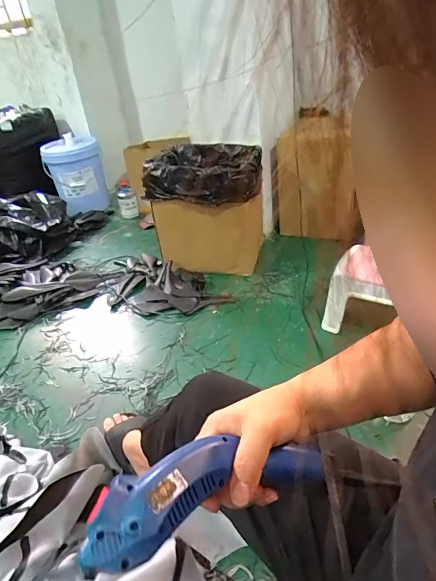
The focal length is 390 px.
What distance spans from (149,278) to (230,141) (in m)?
0.62

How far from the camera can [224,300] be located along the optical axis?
135.7 cm

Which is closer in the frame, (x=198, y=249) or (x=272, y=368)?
(x=272, y=368)

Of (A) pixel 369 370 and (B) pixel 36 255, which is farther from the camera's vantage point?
(B) pixel 36 255

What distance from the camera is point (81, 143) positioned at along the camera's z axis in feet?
6.23

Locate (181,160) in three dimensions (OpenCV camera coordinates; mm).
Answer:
(-145, -517, 1557)

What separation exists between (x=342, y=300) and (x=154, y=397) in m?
0.60

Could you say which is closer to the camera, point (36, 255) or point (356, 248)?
point (356, 248)

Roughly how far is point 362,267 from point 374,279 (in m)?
0.05

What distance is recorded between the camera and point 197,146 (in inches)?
59.50

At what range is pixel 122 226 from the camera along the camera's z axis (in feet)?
6.36

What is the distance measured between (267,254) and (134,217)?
2.633ft

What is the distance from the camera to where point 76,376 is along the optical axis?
1126 mm

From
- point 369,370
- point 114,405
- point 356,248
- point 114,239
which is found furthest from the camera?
point 114,239

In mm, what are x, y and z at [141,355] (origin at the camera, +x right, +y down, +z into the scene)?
(-229, 195, 1173)

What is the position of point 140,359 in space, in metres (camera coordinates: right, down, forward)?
(-0.231, 0.205, 1.158)

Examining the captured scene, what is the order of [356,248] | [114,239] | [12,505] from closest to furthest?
[12,505], [356,248], [114,239]

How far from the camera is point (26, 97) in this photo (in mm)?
1807

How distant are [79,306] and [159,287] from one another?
0.29 metres

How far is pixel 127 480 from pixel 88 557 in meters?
0.05

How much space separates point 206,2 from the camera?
122.6 cm

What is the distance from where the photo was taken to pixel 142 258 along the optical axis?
159.8 centimetres

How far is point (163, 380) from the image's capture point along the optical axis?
3.547 feet
